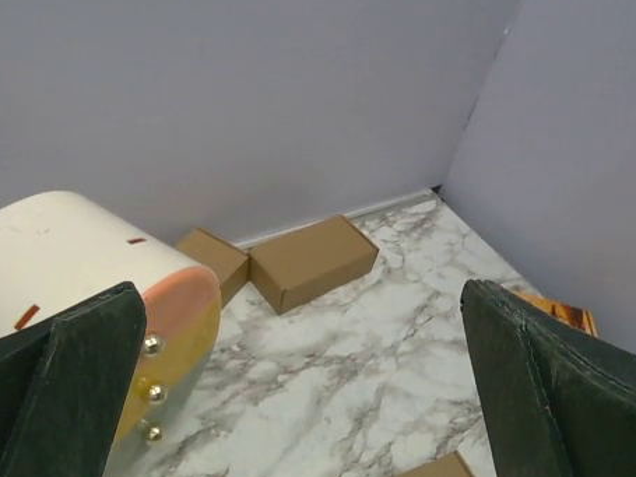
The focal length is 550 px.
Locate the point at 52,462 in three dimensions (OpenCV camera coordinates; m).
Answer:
(-0.048, 0.041, 0.101)

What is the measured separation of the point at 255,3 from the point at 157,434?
47.9 centimetres

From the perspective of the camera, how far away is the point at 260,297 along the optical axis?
79.8cm

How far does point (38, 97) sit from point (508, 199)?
2.513ft

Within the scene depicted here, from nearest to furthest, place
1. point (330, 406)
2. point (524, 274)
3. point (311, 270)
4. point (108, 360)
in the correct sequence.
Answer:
point (108, 360) → point (330, 406) → point (311, 270) → point (524, 274)

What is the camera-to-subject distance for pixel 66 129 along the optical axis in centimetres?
59.5

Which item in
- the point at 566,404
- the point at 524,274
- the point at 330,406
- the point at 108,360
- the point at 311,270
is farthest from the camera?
the point at 524,274

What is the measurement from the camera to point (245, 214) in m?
0.848

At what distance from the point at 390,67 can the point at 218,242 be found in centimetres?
36.2

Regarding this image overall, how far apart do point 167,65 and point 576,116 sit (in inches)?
24.16

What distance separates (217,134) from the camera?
71.5cm

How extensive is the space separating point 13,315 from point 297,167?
493 mm

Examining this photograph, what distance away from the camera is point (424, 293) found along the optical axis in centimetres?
86.9

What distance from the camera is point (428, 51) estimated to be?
82.8 centimetres

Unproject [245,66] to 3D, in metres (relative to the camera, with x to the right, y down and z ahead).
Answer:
(-0.089, -0.211, 0.668)

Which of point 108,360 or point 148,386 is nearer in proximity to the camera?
point 108,360

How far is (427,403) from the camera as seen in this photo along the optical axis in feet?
2.376

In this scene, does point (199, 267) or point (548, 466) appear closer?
point (548, 466)

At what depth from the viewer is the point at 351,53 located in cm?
74.8

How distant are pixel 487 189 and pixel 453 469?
1.855 feet

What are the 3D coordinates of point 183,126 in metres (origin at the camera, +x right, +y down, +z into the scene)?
(-0.166, -0.139, 0.677)

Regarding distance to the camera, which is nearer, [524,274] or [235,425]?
[235,425]

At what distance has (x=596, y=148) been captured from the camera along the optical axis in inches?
32.38
